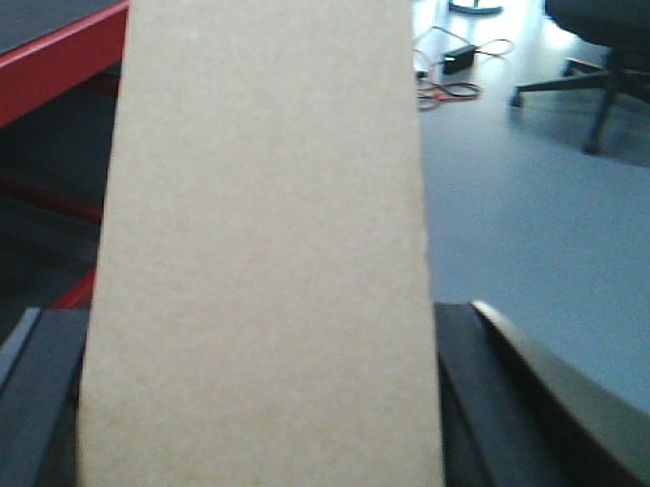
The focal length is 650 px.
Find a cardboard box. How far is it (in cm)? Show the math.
Location: (267, 141)
Edge pixels: (107, 192), (423, 192)
Span in the image = 423 - 107 = 316 px
Actual span ≈ 4.4 cm
Distance = focal length * actual span / span in the image = 650 * 4.4 / 316 = 9.1 cm
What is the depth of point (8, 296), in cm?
168.3
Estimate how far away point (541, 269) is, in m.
1.683
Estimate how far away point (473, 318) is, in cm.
9.6
